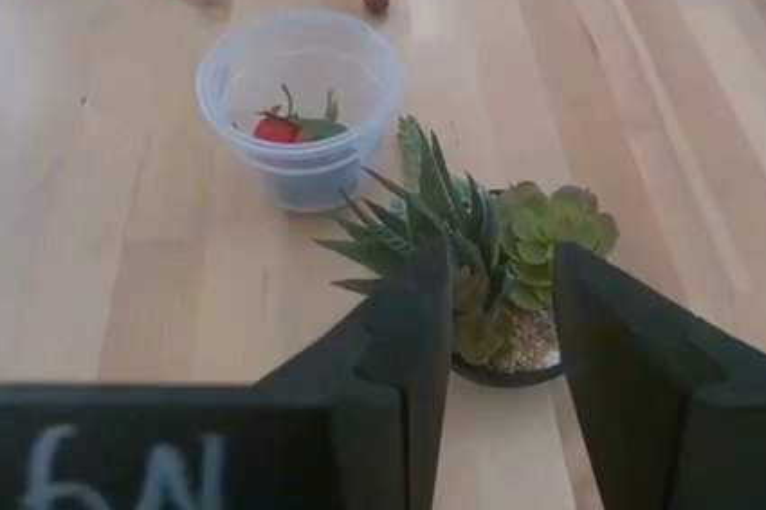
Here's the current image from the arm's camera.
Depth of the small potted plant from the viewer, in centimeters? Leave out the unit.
27.4
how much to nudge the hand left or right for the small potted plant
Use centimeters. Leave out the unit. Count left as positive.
-1.6
